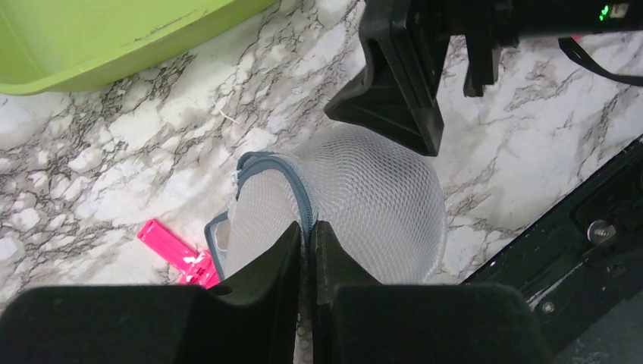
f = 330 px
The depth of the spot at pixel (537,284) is 36 centimetres.
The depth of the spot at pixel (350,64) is 35 centimetres.
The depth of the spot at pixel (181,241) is 36 centimetres.
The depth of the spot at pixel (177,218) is 36 centimetres.
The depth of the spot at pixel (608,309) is 35 centimetres.
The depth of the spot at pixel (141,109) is 35 centimetres.
